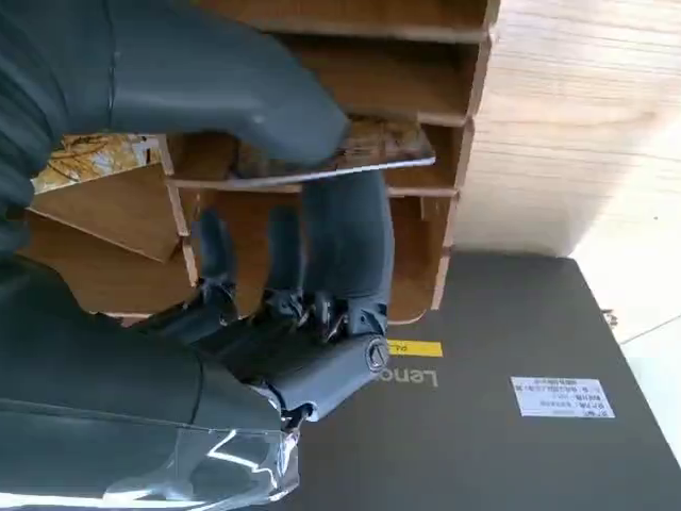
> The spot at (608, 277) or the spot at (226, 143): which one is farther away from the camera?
the spot at (608, 277)
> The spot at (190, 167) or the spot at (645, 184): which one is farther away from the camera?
the spot at (645, 184)
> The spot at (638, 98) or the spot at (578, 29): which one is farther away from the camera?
the spot at (638, 98)
